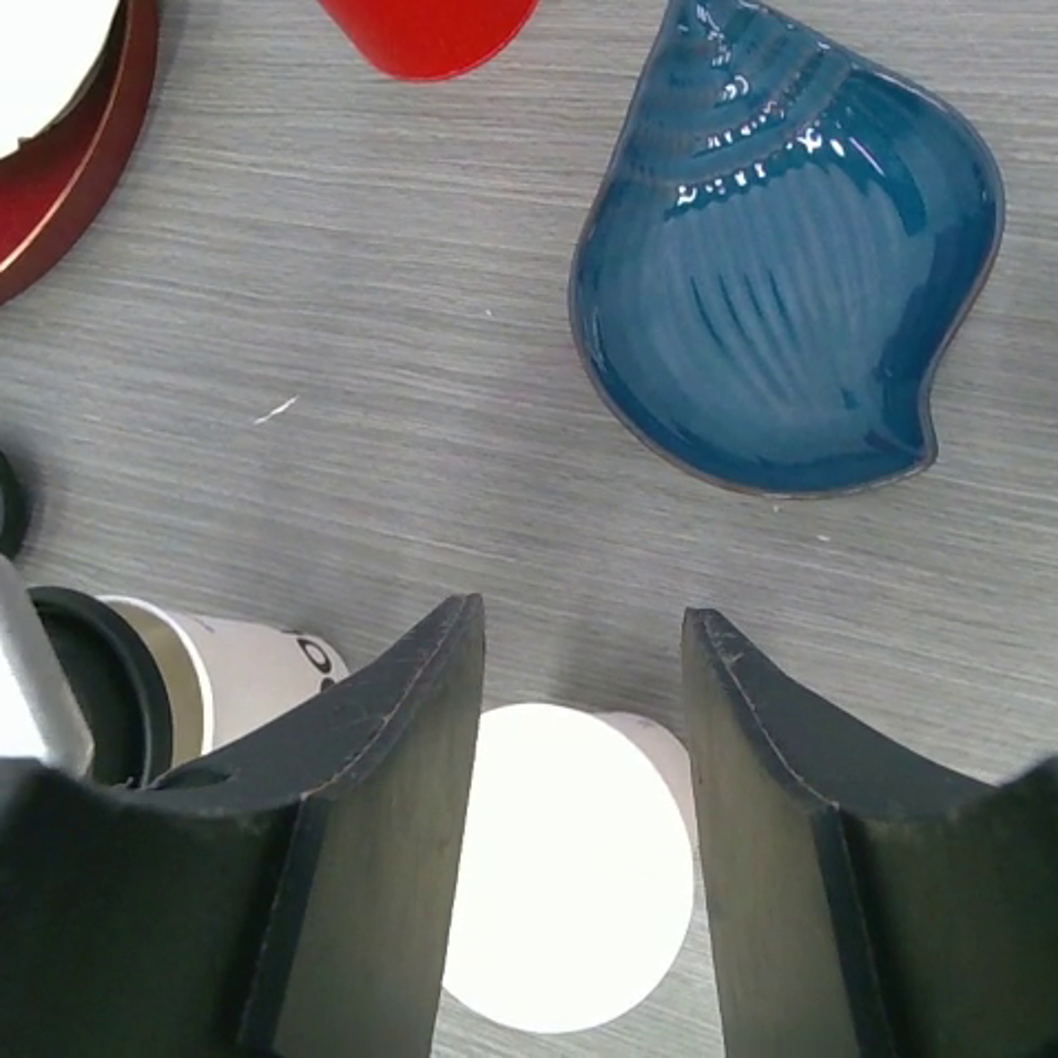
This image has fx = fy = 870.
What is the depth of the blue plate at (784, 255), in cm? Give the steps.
Real size ~ 16.9 cm
Edge pixels: (709, 479), (864, 60)
Apparent size = sqrt((864 - 709)**2 + (479 - 60)**2) = 447 px
Depth = focal length * real size / apparent size = 870 * 16.9 / 447 = 32.9 cm
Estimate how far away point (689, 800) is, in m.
0.252
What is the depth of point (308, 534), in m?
0.396
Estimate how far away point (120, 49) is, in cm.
42.4
